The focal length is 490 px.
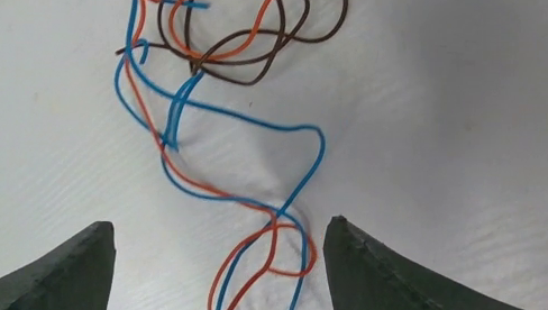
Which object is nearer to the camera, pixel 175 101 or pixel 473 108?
pixel 473 108

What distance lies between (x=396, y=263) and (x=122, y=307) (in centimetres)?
18.0

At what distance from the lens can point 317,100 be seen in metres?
0.20

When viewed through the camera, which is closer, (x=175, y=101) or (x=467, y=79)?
(x=467, y=79)

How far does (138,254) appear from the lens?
9.26 inches

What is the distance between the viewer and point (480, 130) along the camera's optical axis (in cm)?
18.6

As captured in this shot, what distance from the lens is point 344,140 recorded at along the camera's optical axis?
0.657ft

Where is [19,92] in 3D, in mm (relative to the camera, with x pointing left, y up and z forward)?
(134, 33, 243)

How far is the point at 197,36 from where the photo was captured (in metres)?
0.21

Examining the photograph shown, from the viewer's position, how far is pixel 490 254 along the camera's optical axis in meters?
0.19

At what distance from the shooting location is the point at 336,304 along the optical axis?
0.14 metres

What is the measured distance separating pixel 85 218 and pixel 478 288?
183 millimetres

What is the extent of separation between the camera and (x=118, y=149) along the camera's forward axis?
0.756ft

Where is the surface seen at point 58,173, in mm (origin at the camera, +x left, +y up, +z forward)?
(112, -10, 242)

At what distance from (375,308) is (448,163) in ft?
0.34

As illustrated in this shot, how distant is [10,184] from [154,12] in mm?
127

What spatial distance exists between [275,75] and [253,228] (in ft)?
0.22

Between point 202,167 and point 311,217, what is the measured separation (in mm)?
54

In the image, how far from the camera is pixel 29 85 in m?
0.24

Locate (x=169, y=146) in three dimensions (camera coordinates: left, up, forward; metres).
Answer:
(0.049, 0.004, 0.222)

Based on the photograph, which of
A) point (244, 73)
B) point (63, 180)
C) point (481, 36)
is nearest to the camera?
point (481, 36)

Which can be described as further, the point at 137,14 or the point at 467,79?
the point at 137,14

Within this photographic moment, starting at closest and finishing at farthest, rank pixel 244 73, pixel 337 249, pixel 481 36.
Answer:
1. pixel 337 249
2. pixel 481 36
3. pixel 244 73
